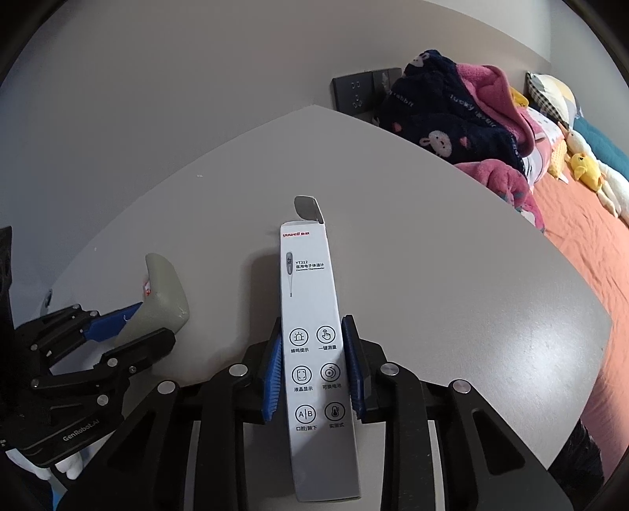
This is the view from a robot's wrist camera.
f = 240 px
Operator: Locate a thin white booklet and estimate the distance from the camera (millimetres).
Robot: I can't tell, because I don't see any thin white booklet.
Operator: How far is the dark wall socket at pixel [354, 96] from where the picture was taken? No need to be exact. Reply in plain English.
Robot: The photo places the dark wall socket at pixel [354, 96] at a depth of 357 millimetres.
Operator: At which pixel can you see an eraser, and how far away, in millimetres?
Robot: I can't spot any eraser.
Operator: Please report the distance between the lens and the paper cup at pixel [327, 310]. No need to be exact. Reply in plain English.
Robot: I can't tell, because I don't see any paper cup.
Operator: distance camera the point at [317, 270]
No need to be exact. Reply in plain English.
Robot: Relative to the camera, the point at [317, 270] sits at a depth of 121 millimetres.
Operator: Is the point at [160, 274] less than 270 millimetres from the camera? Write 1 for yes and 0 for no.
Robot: 1
